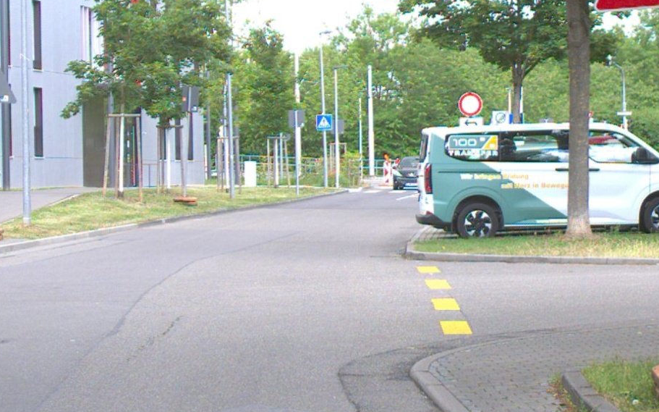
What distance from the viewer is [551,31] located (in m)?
62.2

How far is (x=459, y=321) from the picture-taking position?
2261 centimetres

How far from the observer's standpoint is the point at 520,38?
6132cm

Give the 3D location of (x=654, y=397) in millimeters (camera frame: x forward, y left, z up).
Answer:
(14523, -1897, -1106)

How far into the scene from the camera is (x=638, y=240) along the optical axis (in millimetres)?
36251

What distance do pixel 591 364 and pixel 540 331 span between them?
153 inches

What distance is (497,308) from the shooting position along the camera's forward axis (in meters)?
24.6

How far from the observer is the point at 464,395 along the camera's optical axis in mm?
15727

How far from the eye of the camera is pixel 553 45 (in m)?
61.2

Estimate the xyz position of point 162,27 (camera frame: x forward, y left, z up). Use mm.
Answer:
(56231, 3795, 4026)

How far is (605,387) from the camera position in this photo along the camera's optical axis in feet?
49.1

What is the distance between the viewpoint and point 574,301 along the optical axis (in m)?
25.1

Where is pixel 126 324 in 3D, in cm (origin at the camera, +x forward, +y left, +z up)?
(2255, 185, -107)
